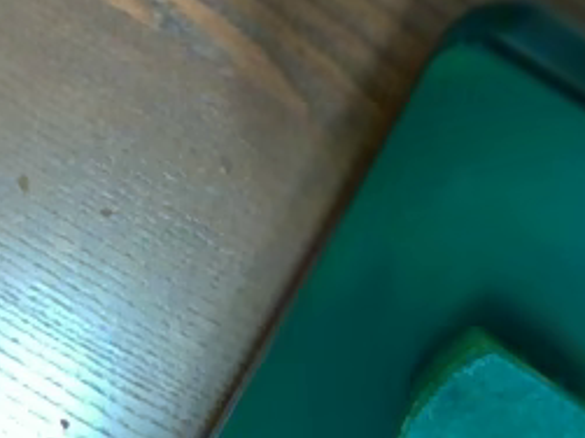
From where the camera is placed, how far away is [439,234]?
27.4cm

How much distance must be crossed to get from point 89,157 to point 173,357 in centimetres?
7.7

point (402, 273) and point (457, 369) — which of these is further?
point (402, 273)

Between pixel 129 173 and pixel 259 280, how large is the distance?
0.059 meters

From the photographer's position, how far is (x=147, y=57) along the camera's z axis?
260 mm

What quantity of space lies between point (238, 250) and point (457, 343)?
0.085 metres

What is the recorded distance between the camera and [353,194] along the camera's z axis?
27.0 cm

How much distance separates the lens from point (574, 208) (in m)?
0.279

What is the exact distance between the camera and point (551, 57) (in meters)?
0.267

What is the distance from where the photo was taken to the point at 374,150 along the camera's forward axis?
0.890ft

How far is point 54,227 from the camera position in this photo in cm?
26.0

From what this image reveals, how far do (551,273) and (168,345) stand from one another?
141mm

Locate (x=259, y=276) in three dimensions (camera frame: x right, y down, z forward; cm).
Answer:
(-1.2, 2.0, 27.0)

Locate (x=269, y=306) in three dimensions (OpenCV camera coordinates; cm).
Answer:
(-0.9, 3.1, 27.1)

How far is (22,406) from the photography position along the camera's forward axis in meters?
0.264

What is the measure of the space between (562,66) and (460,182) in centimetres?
5.4

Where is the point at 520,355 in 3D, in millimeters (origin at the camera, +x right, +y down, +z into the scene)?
(84, 50, 281)

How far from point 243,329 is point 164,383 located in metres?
0.034

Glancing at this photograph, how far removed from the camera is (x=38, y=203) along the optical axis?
0.259 metres

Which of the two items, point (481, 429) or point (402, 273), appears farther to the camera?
point (402, 273)
